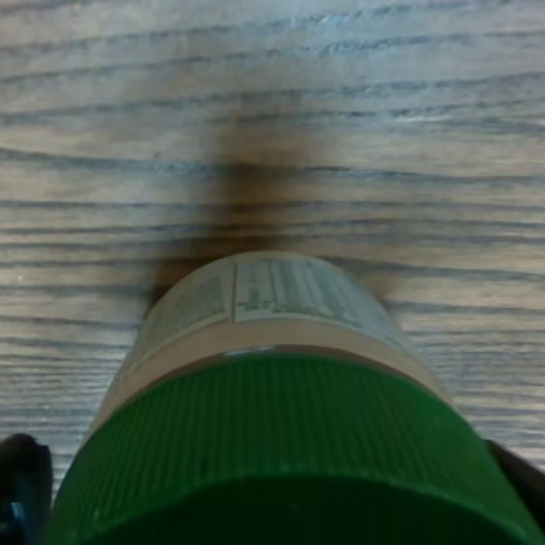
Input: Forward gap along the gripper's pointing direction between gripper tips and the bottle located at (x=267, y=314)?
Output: 0.6cm
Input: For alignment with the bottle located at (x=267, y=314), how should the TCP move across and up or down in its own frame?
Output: right 0.3cm; up 2.9cm
